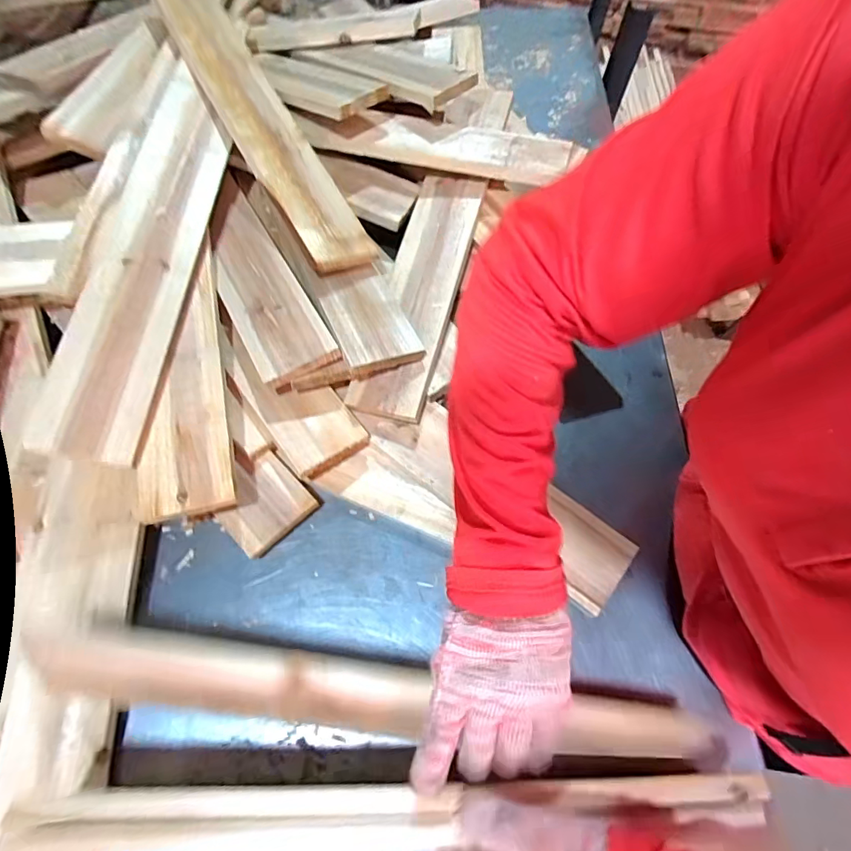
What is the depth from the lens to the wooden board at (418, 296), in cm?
54.0
